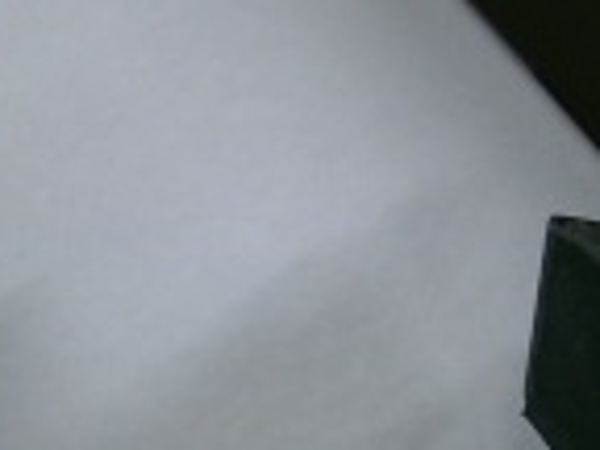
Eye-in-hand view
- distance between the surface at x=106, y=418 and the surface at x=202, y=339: 18 millimeters
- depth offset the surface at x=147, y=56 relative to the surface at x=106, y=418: 26 millimeters
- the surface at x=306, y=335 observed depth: 134 millimeters
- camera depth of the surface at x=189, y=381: 128 millimeters
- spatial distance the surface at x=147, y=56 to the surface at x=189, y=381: 55 millimeters
